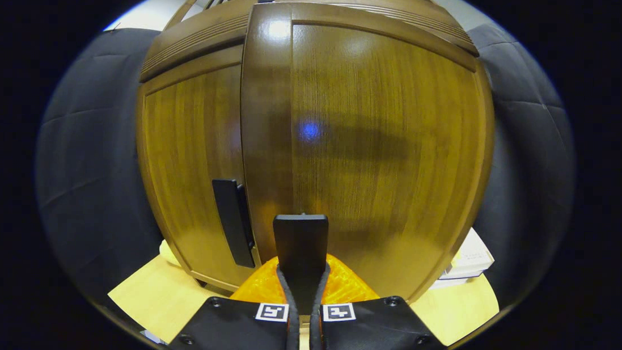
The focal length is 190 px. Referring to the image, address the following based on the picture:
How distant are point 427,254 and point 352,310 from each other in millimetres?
219

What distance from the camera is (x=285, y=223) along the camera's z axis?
9.8 centimetres

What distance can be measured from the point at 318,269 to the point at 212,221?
20.2 centimetres

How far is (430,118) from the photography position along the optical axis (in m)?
0.14

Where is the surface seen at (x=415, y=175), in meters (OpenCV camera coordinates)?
(0.109, 0.000, 0.167)

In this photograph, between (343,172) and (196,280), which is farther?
(196,280)

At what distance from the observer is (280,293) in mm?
78

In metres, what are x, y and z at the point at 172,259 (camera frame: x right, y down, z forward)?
(-0.440, 0.307, 0.395)

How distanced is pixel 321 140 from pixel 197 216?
23.1 centimetres

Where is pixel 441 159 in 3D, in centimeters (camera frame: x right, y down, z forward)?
(14.3, -1.9, 16.1)

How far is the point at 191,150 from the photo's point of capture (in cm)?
20.3

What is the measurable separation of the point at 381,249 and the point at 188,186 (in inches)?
11.14

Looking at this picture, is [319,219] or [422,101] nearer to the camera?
[319,219]

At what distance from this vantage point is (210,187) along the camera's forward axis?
217 millimetres

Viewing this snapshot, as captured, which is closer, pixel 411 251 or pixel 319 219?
pixel 319 219

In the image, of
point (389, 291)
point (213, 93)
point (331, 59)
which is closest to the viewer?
point (331, 59)

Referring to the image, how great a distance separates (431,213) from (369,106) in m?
0.16

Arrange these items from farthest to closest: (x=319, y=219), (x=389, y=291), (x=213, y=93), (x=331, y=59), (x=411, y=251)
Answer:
(x=389, y=291) > (x=411, y=251) > (x=213, y=93) > (x=331, y=59) > (x=319, y=219)

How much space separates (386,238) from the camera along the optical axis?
195 millimetres

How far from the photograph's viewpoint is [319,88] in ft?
0.48

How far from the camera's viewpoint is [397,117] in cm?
14.9

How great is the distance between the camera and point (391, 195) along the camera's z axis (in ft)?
0.58

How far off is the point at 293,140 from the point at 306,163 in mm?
26
